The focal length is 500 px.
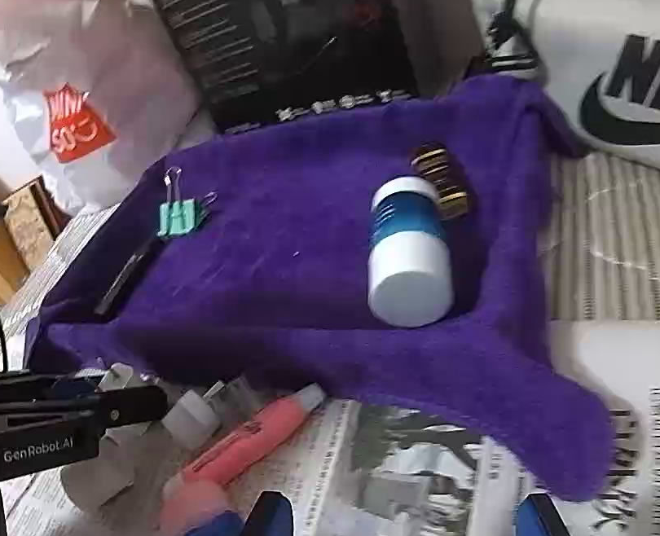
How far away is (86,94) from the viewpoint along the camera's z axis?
0.40 metres

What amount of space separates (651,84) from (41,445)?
1.066ft

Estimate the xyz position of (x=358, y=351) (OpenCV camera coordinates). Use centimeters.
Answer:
(1.1, 3.2, 18.8)

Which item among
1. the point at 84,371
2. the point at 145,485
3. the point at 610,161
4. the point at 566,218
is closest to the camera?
the point at 145,485

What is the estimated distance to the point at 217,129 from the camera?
49.6 cm

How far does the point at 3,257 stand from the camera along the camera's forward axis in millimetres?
864

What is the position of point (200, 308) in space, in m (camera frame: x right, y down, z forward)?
(-0.080, 0.023, 0.304)

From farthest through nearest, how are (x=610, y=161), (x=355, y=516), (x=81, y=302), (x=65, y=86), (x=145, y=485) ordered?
(x=65, y=86)
(x=81, y=302)
(x=610, y=161)
(x=145, y=485)
(x=355, y=516)

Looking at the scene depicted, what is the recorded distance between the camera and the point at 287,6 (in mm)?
380

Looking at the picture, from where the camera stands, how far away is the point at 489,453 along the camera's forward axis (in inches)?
6.75

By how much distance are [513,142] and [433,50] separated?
21.4 centimetres

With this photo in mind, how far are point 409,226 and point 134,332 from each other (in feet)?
0.50

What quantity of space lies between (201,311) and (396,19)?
26.4 cm

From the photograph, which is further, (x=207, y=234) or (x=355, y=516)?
(x=207, y=234)

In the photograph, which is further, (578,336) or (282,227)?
(282,227)

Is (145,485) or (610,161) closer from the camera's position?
(145,485)

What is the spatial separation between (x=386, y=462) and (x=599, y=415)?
8.6 centimetres

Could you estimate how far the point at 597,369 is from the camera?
6.89 inches

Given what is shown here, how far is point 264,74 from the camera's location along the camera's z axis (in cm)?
43.5

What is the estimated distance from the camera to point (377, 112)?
34.5 cm

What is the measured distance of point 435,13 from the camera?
43.7 centimetres

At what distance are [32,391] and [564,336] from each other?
27.1 centimetres

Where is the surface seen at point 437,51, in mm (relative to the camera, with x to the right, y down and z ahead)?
(97, -219, 459)
